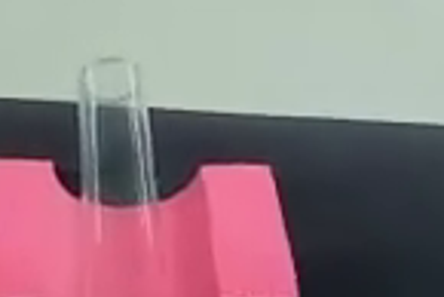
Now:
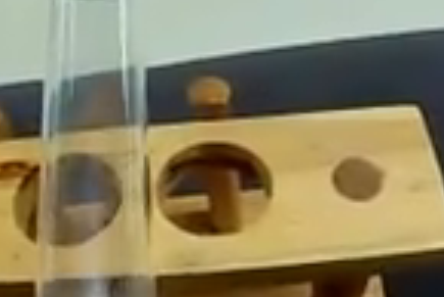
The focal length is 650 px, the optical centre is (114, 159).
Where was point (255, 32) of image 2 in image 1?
hidden
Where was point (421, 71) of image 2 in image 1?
out of view
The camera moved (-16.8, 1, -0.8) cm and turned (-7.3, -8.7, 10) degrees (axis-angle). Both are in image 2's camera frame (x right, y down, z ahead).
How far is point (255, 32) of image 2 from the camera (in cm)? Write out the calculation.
Match in image 1: hidden, so can't triangulate
Depth by eye: about 149.0 cm
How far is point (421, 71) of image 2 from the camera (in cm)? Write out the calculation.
Match in image 1: out of view, so can't triangulate
Depth by eye: about 24.1 cm
